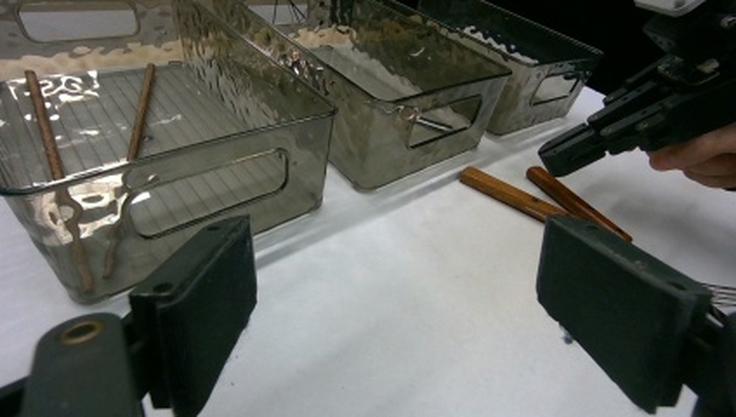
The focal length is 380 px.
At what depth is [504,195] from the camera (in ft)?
0.987

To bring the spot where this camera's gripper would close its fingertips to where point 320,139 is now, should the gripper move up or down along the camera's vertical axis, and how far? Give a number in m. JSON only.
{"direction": "up", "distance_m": 0.048}

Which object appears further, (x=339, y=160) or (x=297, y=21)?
(x=297, y=21)

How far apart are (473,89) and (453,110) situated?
39 mm

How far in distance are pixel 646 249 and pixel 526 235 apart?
0.102 m

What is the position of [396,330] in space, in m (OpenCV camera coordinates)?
(0.016, 0.066, 0.205)

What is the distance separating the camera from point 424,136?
322 mm

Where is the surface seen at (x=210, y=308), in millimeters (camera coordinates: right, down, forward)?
(-31, 19, 73)

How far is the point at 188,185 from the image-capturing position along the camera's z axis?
191 mm

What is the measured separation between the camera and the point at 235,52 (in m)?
0.290

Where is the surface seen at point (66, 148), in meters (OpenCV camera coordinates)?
(-0.214, -0.043, 0.265)

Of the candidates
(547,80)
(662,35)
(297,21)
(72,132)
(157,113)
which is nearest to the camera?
(662,35)

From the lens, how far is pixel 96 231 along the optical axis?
0.531 ft

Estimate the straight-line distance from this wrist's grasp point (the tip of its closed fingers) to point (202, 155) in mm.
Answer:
111

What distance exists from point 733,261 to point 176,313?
1.334 ft

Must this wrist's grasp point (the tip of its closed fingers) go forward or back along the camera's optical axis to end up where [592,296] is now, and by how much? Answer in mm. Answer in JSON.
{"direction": "back", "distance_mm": 34}

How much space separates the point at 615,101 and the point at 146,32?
1.360 ft

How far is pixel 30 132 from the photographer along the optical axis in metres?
0.271

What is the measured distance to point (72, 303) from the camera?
0.186 meters

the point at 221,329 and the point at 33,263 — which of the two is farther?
the point at 33,263

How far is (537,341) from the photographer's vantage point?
215 millimetres

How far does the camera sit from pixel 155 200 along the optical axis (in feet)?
0.603

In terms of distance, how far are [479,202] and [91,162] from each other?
0.286 meters

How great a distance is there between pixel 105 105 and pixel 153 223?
0.623ft

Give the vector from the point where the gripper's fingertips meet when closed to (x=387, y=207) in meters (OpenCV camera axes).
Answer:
(0.005, -0.008, 0.167)

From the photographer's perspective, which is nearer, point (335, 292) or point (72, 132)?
point (335, 292)

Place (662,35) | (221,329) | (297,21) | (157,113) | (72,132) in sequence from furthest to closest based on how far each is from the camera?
1. (297,21)
2. (157,113)
3. (72,132)
4. (662,35)
5. (221,329)
